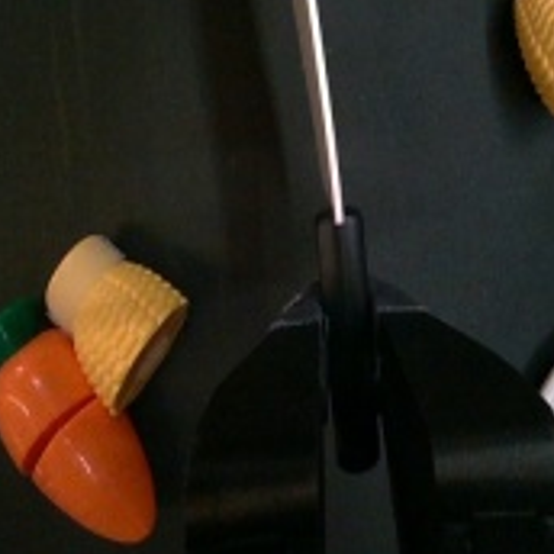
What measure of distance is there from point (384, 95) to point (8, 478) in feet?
0.577

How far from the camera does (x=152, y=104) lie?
0.603 feet

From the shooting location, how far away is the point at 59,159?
7.32 inches

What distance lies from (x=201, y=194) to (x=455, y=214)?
0.097 m

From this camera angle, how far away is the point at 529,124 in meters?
0.187

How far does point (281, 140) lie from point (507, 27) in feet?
0.307

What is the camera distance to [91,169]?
18.6cm

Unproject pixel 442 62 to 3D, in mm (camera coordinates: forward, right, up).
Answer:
(184, 63, 61)

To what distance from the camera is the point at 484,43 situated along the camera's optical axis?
0.184m

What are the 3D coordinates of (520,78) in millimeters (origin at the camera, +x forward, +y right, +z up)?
(186, 95, 58)

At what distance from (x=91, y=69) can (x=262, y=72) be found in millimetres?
60

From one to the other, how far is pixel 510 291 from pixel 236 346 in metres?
0.109

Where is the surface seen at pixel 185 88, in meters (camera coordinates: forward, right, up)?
(0.183, -0.033, 0.051)

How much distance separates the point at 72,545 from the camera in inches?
8.02

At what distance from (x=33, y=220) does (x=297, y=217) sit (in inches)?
3.71

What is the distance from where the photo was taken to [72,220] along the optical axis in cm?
18.8

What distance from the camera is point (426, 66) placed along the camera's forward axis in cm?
18.4

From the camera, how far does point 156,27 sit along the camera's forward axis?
0.180 meters
